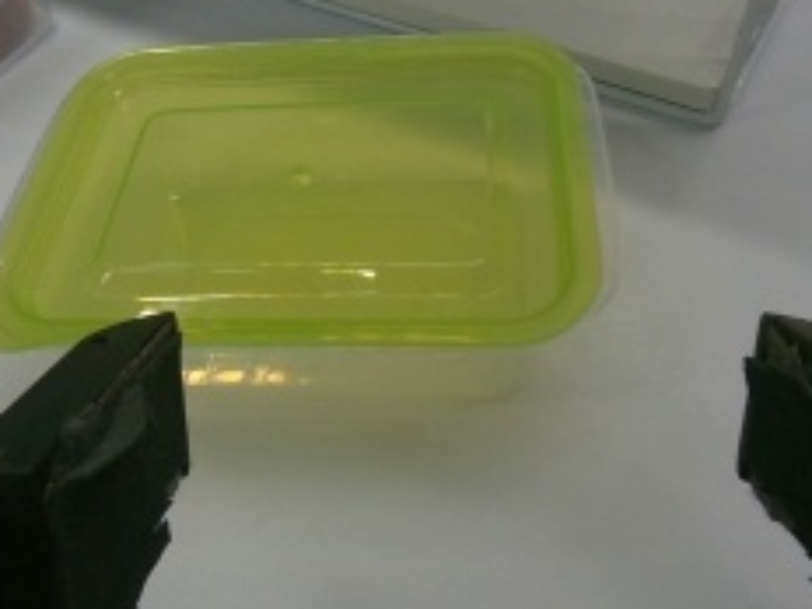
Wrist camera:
Operator: What is the length of the lid at pixel <302, 190> at its widest or tallest, whichever is longer?
(a) 15 centimetres
(b) 9 centimetres
Robot: a
Operator: Tell me how far into the scene the lid at pixel <302, 190> sits, measured from the camera.
(a) 20 centimetres
(b) 42 centimetres
Robot: a
